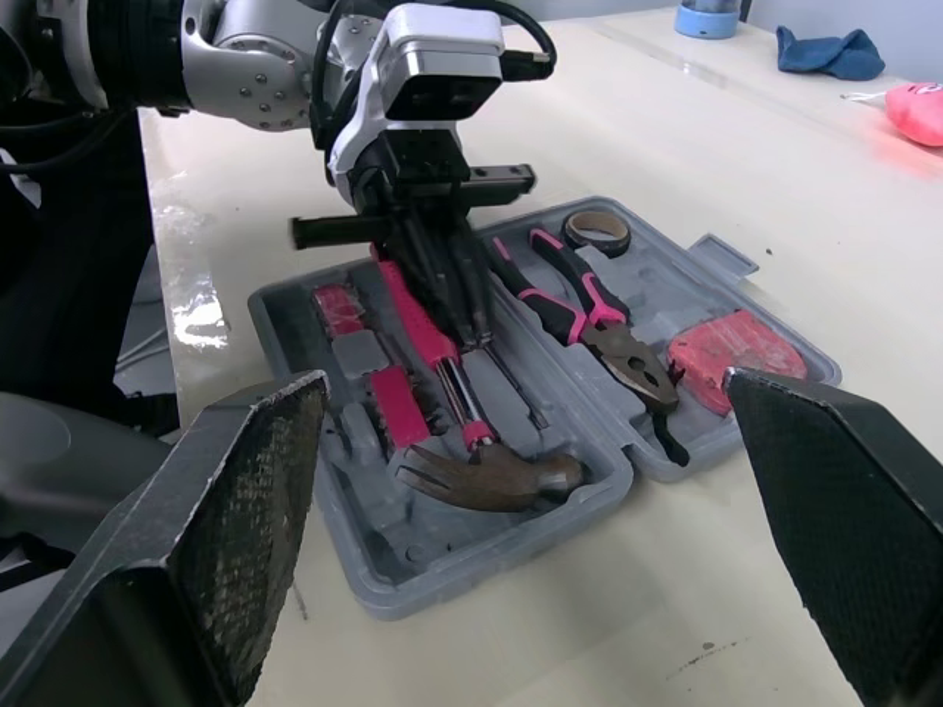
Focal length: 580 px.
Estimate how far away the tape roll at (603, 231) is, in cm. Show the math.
Actual size ≈ 4.2 cm
Opposite edges: (565, 219), (629, 240)
Size in the image = √((629 − 565)² + (240 − 219)²) = 67 px
Depth = focal length × actual size / size in the image = 580 × 4.2 / 67 = 36.4 cm
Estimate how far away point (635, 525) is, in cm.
23.1
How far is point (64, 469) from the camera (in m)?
0.352
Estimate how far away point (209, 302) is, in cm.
33.9
